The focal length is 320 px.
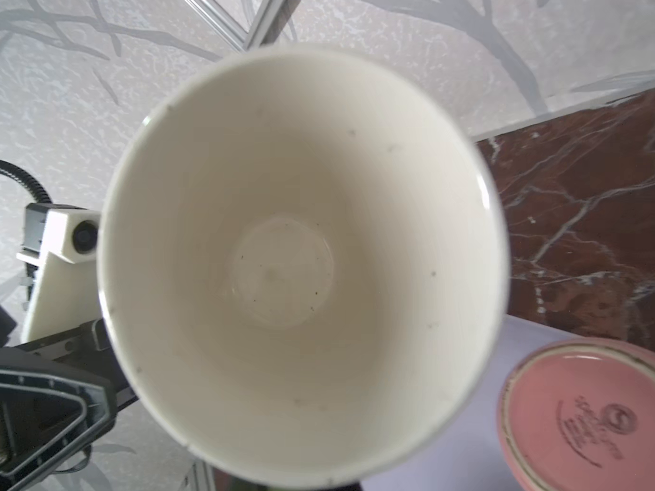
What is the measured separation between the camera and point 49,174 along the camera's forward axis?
0.538m

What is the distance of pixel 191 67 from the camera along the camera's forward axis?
654 millimetres

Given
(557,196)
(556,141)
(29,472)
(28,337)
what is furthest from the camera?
(556,141)

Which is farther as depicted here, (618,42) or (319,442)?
(618,42)

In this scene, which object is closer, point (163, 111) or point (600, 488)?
point (163, 111)

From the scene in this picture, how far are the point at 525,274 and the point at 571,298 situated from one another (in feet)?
0.168

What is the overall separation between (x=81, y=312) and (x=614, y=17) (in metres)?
0.579

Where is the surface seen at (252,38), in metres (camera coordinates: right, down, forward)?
(-0.158, -0.398, 0.650)

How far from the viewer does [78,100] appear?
1.827ft

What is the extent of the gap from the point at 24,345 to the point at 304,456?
21.1 centimetres

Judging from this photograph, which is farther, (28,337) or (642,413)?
(28,337)

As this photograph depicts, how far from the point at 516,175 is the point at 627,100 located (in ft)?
0.395

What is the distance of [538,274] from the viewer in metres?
0.363

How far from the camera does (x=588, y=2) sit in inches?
15.35

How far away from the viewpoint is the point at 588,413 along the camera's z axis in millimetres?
174

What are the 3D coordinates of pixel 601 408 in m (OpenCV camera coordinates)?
(0.129, 0.073, 0.171)

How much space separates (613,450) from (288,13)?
67.7 centimetres

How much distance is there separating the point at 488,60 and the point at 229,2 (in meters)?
0.498

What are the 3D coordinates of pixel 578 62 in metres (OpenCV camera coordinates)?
(0.306, -0.212, 0.442)

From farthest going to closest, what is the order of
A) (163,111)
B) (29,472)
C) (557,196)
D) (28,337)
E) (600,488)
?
(557,196), (28,337), (600,488), (29,472), (163,111)

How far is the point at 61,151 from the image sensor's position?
54.5 cm

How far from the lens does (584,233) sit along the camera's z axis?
13.93 inches

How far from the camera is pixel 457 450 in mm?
318
